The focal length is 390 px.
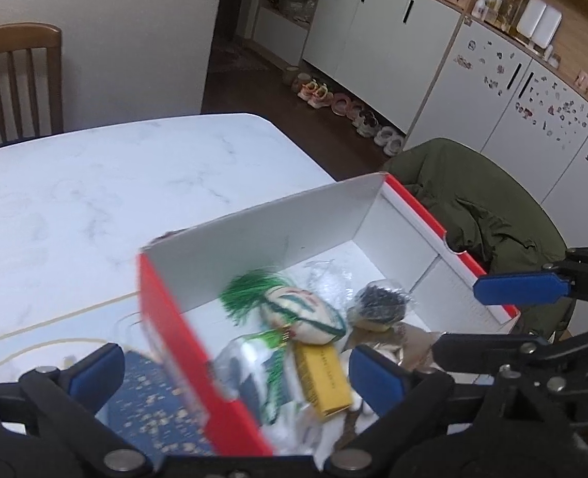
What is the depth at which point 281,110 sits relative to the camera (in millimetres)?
2254

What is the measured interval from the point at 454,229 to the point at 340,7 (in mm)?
1976

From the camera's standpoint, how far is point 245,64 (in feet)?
8.615

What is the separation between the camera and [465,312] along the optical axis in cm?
37.5

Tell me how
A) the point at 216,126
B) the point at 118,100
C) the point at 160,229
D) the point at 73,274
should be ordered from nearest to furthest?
the point at 73,274
the point at 160,229
the point at 216,126
the point at 118,100

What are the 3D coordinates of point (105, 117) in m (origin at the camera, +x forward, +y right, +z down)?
(1.165, -0.631, -0.427)

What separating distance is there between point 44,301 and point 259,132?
41.1 centimetres

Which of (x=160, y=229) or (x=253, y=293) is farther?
(x=160, y=229)

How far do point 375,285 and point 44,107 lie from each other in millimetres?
1038

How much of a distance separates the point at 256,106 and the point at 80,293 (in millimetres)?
2070

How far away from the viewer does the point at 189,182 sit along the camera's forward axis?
469 millimetres

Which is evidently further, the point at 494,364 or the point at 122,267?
the point at 122,267

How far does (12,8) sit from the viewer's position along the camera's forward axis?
690mm

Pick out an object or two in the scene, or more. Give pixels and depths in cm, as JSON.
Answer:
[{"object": "box", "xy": [175, 326], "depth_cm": 23.1}, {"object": "green-haired doll", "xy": [289, 308], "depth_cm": 28.9}]

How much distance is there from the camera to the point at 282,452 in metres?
0.241

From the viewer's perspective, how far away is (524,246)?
2.212 feet

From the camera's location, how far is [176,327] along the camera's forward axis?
0.231 metres

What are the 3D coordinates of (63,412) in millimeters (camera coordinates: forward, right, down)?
(63, -47, 36)
